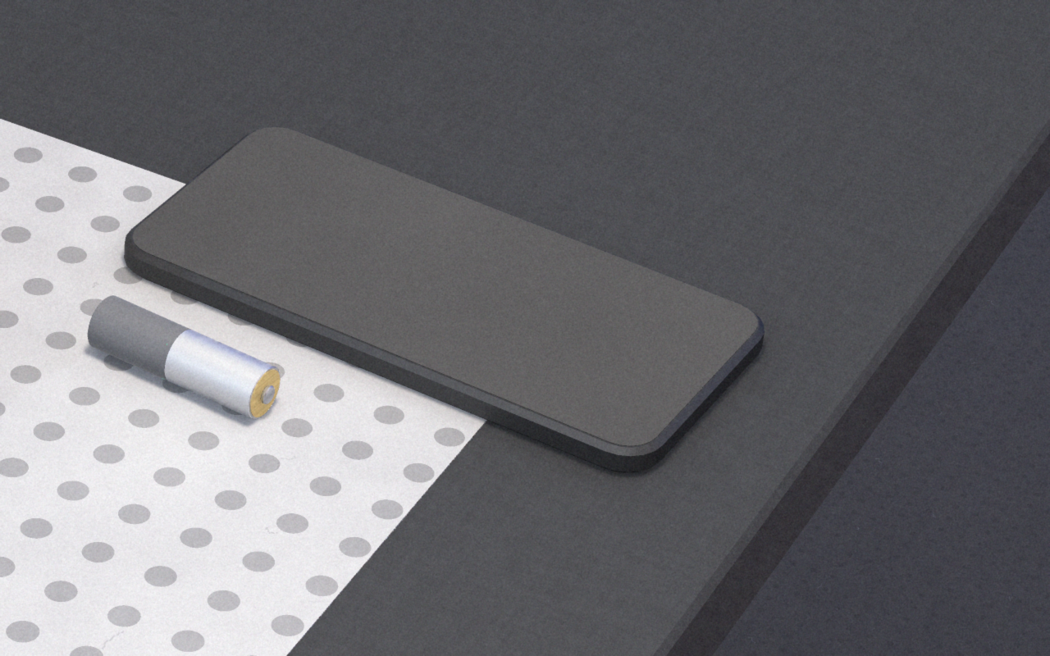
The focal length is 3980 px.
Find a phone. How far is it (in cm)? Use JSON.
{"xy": [449, 297], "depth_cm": 103.3}
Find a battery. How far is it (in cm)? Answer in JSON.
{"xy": [184, 357], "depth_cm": 99.6}
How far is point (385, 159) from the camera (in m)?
1.10
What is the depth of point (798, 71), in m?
1.16
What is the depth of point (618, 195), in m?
1.09
